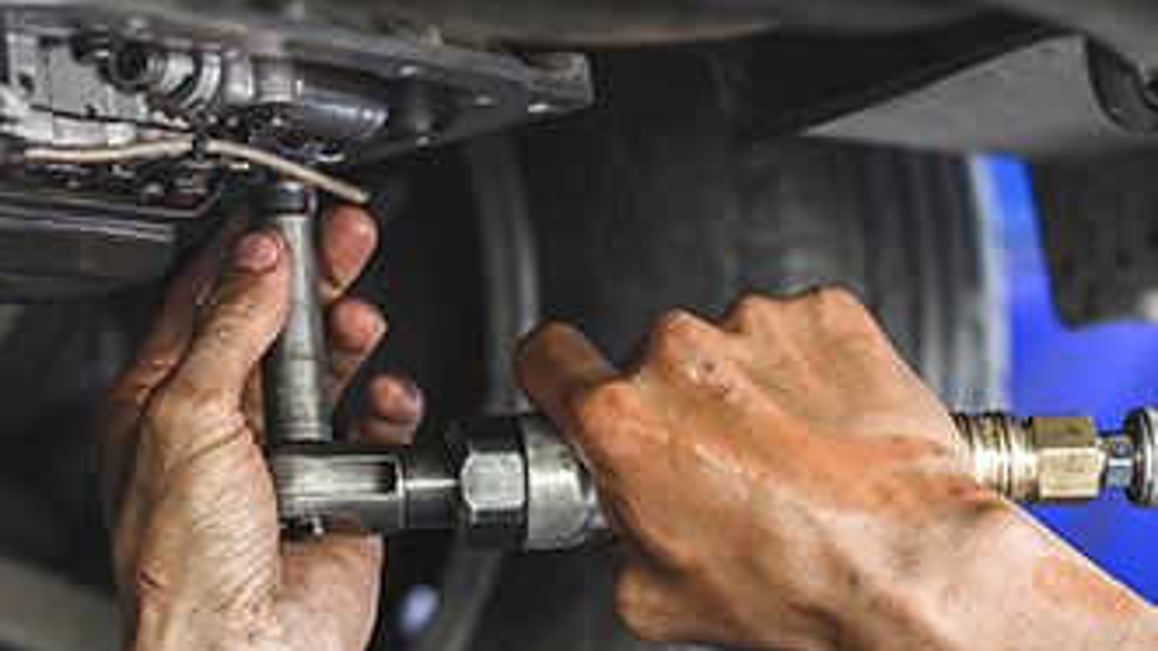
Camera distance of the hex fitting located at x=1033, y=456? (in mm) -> ~1178 mm.
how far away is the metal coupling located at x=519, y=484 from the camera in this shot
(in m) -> ~1.164 m.
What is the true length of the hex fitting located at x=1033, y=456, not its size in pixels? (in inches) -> ~2.1 in.
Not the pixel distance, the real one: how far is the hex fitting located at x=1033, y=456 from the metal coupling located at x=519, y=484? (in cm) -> ~20.1 cm.
